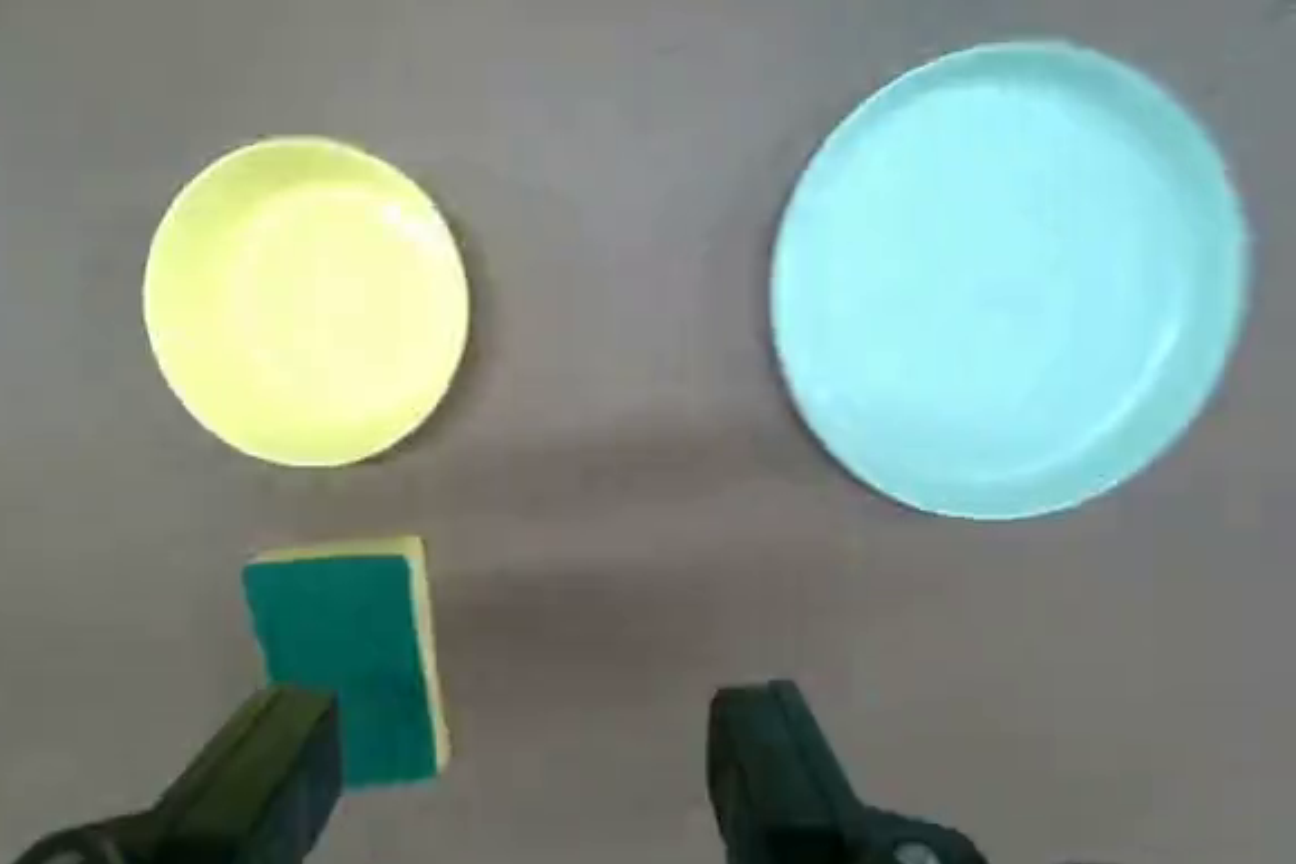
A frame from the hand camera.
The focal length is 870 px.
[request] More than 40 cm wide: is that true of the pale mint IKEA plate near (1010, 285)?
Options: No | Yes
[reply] No
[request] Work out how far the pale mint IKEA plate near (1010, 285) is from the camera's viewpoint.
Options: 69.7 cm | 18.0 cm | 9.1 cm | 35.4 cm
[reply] 35.4 cm
